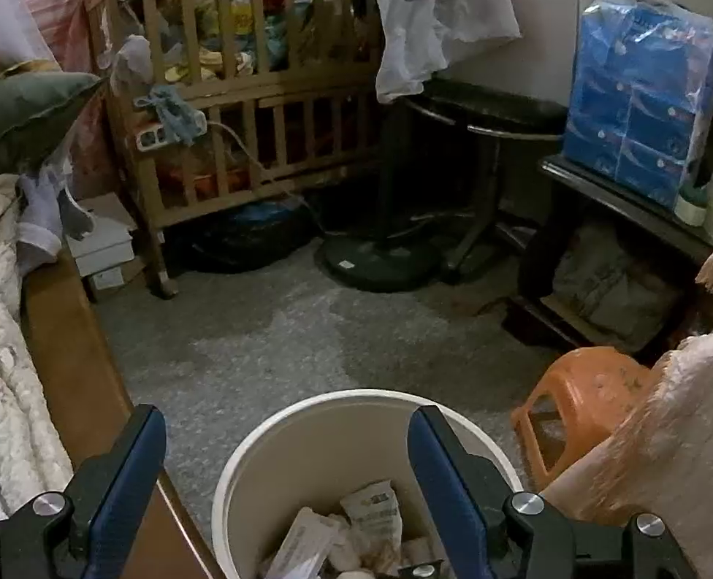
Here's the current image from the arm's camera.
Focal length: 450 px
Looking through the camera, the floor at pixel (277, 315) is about 112.2cm away.
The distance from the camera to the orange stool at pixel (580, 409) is 66.1cm.
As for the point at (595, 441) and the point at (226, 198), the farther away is the point at (226, 198).
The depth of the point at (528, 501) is 7.9cm.
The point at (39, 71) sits 42.3cm from the camera.
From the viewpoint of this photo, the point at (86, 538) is 6.1cm away.
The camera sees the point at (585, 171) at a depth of 80.2cm.
